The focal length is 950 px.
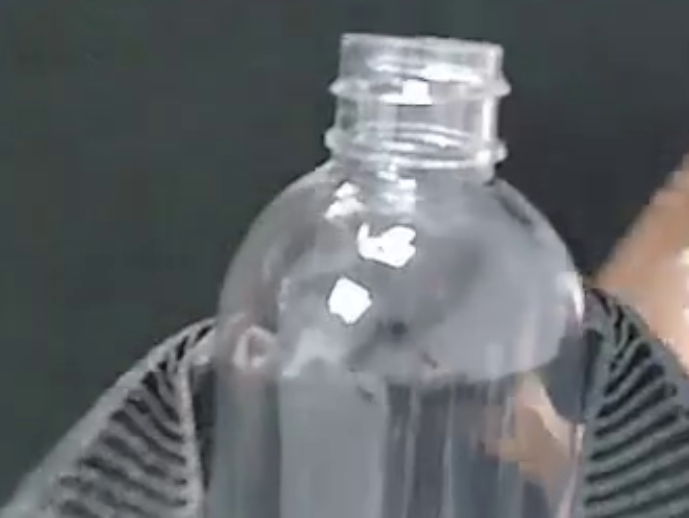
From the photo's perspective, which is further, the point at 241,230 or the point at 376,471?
the point at 241,230

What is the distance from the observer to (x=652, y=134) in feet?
0.975

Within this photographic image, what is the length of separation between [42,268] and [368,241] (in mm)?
179

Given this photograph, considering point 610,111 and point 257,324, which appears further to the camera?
point 610,111

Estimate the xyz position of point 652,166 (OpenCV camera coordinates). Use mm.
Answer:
(98, -29, 294)

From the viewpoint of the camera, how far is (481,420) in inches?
4.90

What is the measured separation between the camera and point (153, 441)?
12.4 cm

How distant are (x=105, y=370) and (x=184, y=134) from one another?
0.074 m

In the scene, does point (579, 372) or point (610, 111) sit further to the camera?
point (610, 111)

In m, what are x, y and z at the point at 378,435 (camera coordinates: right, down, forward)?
(0.004, 0.022, 0.123)

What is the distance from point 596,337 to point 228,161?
178 mm

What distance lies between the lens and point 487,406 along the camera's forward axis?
124 mm

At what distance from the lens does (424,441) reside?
0.123 meters

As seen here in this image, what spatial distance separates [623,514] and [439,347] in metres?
0.029

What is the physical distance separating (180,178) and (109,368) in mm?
59

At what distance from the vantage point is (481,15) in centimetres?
31.1

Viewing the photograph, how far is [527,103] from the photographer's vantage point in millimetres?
300

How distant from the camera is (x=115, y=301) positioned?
0.276 metres

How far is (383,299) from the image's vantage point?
12.2cm

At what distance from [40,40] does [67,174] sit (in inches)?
1.91

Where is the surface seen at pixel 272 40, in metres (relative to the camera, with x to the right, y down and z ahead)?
(-0.024, -0.071, 0.307)
